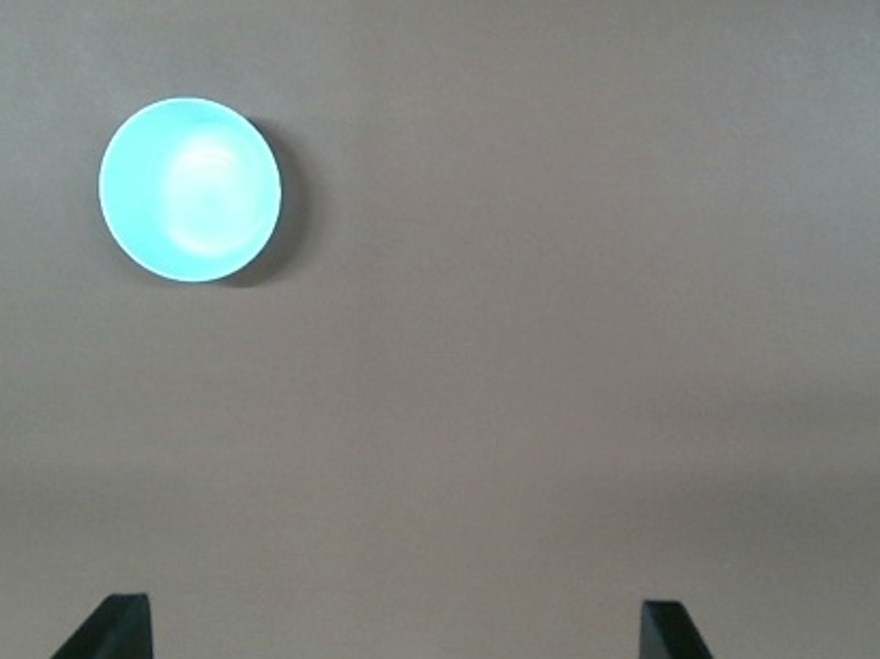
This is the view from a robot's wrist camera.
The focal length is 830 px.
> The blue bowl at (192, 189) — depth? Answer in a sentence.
From the lens, the blue bowl at (192, 189) is about 58.1 cm away.
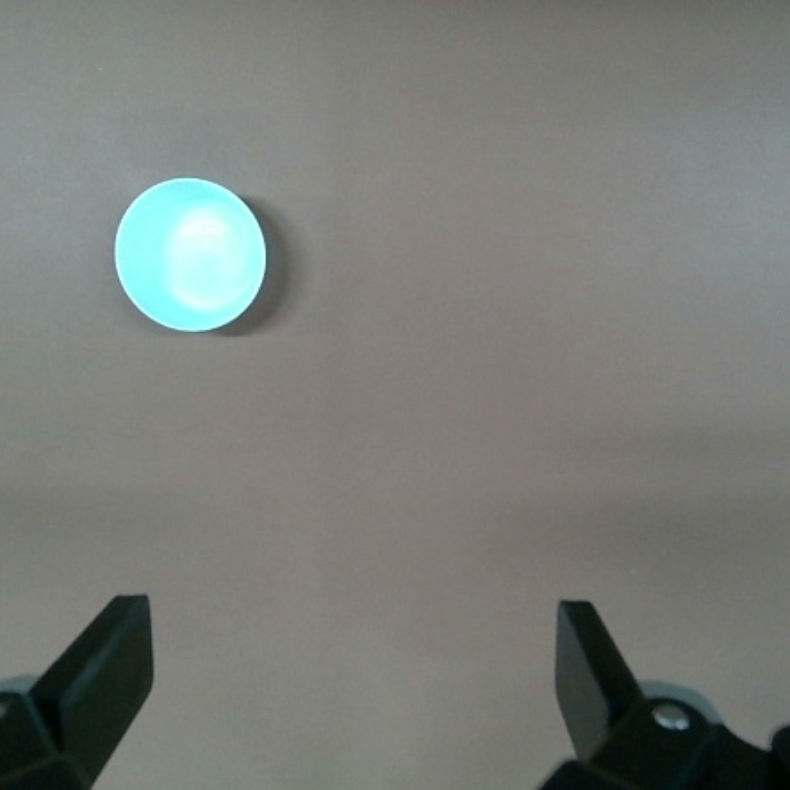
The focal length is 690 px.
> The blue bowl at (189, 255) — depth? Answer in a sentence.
From the lens, the blue bowl at (189, 255) is about 58.0 cm away.
